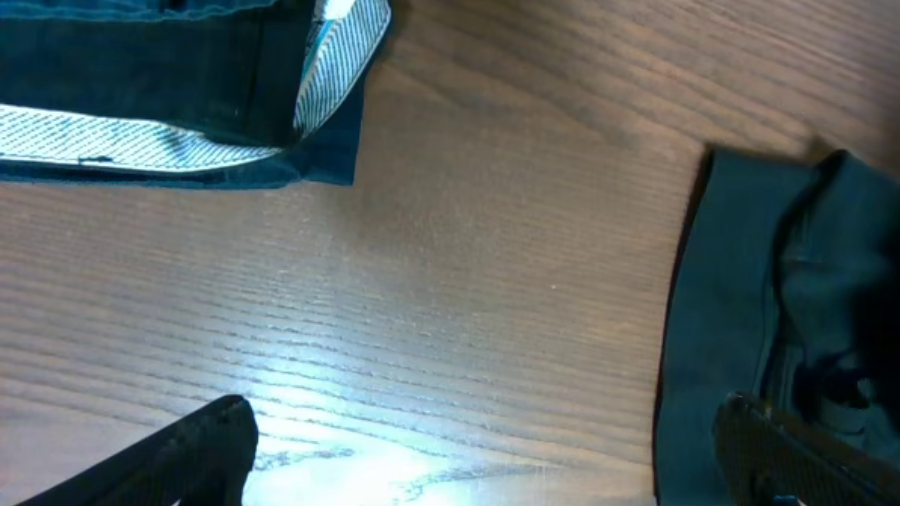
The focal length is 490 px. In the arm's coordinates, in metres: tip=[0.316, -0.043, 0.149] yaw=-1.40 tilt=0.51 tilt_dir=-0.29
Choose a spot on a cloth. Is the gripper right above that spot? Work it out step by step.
Cloth: pixel (817, 317)
Going straight down, the gripper lands at: (410, 309)
Error right in the image ≈ 0.250 m
Error up in the image ≈ -0.010 m
Image right, in the arm's axes = (cos(yaw), sin(yaw)) = (cos(-1.40), sin(-1.40)) = (0.170, -0.985)
Image up, in the arm's axes = (-sin(yaw), cos(yaw)) = (0.985, 0.170)
Move = error right × image right + error up × image up = 0.250 × (0.170, -0.985) + (-0.010) × (0.985, 0.170) = (0.033, -0.248) m
New position = tip + move = (0.316, -0.043) + (0.033, -0.248) = (0.349, -0.291) m
Length of the move = √(0.033² + (-0.248)²) = 0.250 m
Lined up (within 0.02 m)? 0.250 ≥ 0.02, so no
